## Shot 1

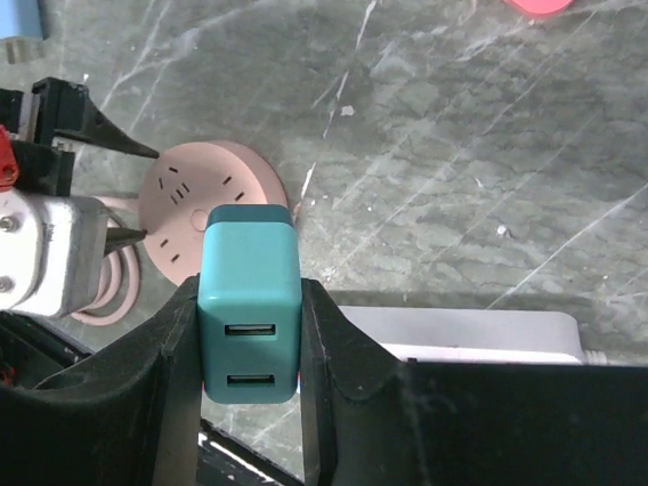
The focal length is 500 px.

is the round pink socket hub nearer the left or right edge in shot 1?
Left.

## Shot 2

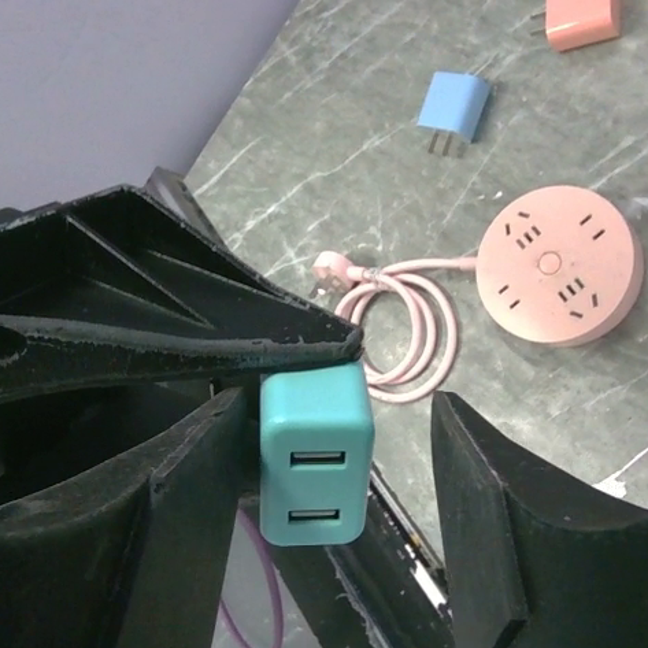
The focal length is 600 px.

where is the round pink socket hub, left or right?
Right.

